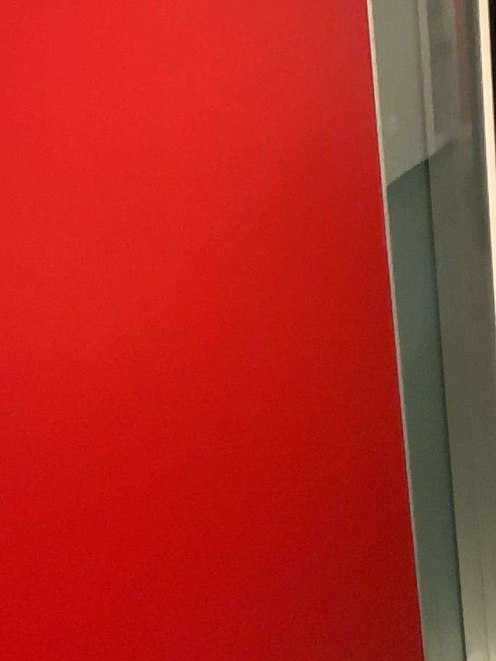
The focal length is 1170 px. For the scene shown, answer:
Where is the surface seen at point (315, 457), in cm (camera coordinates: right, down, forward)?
(7, 13, 122)

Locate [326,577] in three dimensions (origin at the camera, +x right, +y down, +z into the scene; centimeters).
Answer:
(8, 26, 126)

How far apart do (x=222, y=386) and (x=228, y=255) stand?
116mm

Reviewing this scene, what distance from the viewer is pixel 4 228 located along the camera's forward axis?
2.44ft

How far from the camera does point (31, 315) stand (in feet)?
2.54

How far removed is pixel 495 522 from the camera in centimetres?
196

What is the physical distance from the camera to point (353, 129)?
1.30 meters

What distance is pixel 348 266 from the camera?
1.30 m

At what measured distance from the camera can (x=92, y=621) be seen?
2.82ft

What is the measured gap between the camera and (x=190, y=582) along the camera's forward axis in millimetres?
993

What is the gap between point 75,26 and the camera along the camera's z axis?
2.64 ft

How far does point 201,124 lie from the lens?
978 millimetres

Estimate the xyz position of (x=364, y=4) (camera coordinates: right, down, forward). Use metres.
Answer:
(0.13, -0.38, 1.34)
